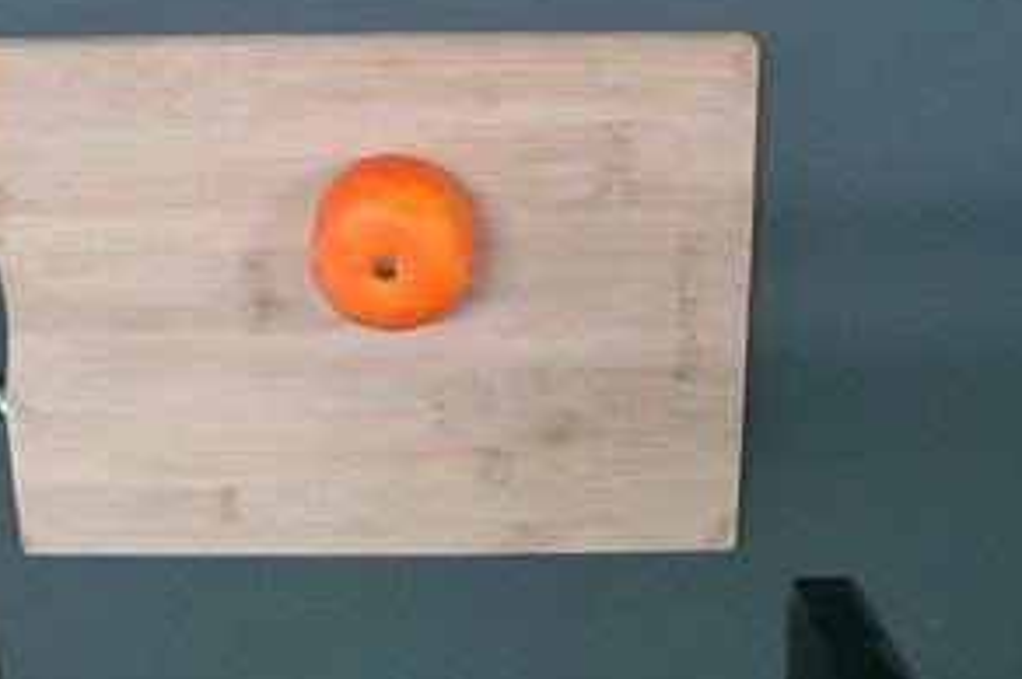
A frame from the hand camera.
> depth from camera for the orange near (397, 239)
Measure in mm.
528 mm.
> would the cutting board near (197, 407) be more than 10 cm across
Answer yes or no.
Yes.
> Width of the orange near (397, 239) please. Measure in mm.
66 mm.
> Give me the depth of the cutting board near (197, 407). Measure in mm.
611 mm.
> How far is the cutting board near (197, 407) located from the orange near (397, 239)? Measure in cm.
15.0 cm.
